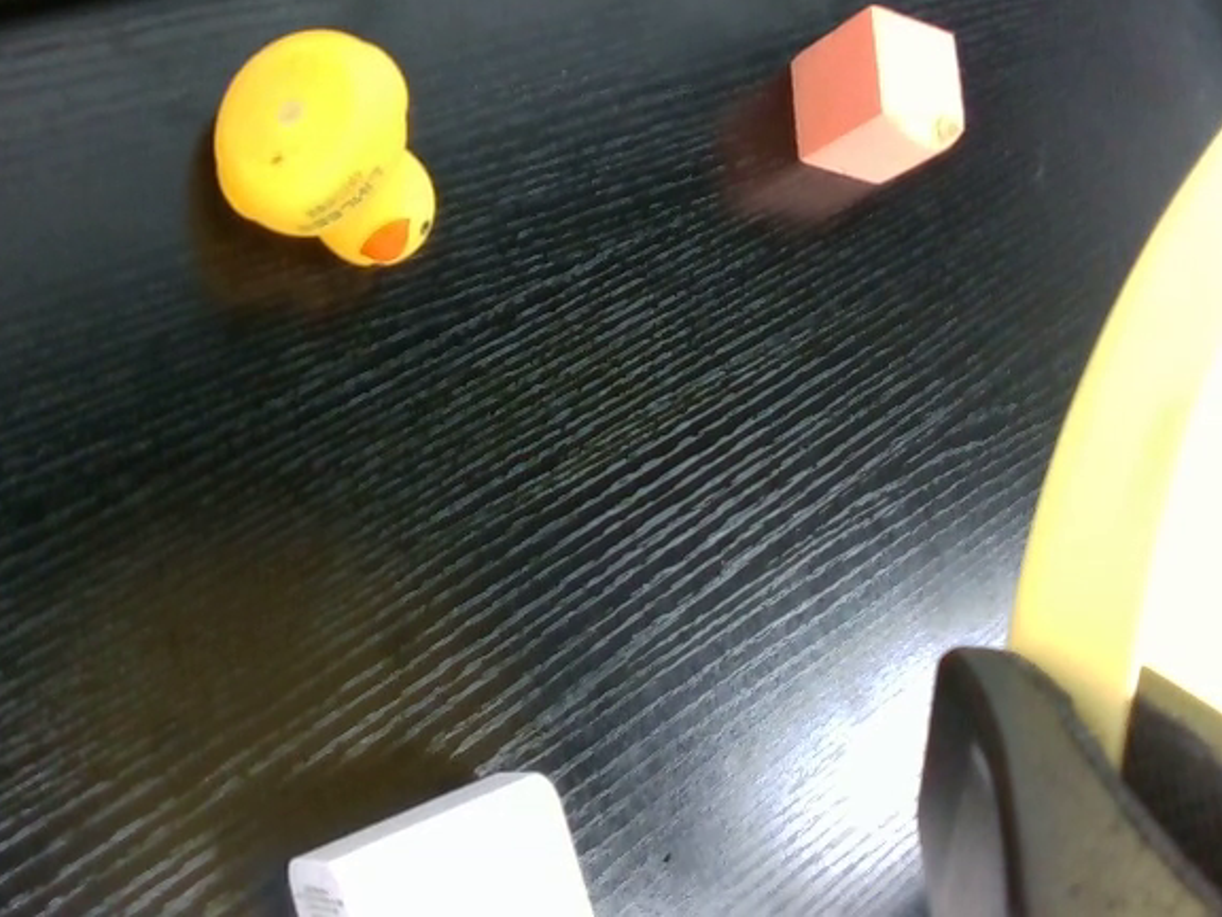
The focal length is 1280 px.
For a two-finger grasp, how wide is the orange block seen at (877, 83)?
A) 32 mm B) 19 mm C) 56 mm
C
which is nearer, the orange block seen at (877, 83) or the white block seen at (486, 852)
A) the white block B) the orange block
A
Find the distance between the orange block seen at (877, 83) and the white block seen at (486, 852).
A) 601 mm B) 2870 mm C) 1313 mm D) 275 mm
D
